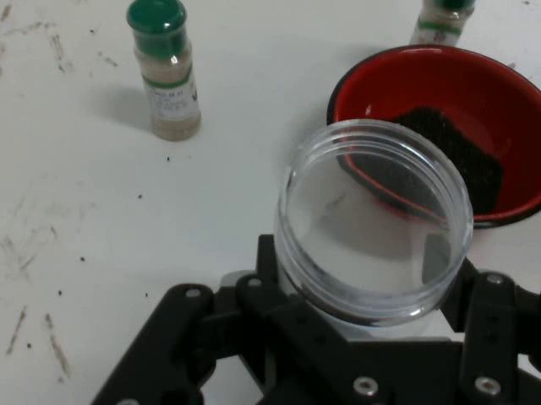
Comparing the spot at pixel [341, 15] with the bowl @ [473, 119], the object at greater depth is the spot at pixel [341, 15].
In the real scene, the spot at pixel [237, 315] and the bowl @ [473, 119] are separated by 31 cm, point to point.
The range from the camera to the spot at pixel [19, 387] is 29 cm.
